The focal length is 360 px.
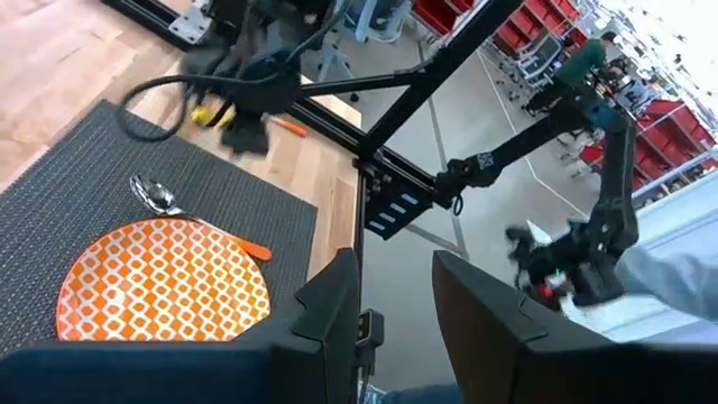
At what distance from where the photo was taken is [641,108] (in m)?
4.311

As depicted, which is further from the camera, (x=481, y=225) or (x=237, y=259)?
(x=481, y=225)

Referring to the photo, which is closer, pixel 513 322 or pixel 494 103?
pixel 513 322

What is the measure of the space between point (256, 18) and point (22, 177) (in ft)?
1.019

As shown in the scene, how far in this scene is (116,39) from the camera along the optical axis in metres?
0.589

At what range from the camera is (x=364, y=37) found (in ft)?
7.556

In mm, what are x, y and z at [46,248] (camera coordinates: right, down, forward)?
(-326, 45, 372)

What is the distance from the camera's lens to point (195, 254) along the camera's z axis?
1.466ft

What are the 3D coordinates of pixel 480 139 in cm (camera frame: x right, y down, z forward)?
(130.3, -71.6, 396.0)

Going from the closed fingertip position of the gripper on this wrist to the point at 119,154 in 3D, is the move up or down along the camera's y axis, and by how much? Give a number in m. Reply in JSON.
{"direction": "up", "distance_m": 0.087}

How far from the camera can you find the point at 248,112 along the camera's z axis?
0.421 meters

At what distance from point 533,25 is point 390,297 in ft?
16.170

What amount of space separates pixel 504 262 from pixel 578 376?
306.8cm

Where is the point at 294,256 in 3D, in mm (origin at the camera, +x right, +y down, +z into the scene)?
(-103, 79, 562)

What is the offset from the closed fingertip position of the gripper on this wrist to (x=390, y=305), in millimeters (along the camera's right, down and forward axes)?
(141, 493, 1742)

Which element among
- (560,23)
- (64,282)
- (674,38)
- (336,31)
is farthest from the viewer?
(560,23)

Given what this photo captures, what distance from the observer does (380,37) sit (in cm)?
235.4

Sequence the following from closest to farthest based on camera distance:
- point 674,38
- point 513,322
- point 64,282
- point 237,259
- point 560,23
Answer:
1. point 513,322
2. point 64,282
3. point 237,259
4. point 674,38
5. point 560,23

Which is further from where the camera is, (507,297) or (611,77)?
(611,77)

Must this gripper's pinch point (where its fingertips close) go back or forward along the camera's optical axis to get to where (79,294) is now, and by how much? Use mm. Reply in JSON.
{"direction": "forward", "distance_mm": 243}

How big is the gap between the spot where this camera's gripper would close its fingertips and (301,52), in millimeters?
306

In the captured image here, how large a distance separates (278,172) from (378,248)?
1.456m

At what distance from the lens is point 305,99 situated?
80.5cm

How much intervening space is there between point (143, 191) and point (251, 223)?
0.150 m

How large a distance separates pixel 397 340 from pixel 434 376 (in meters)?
0.259

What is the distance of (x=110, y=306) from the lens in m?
0.367

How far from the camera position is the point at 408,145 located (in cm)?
285.2
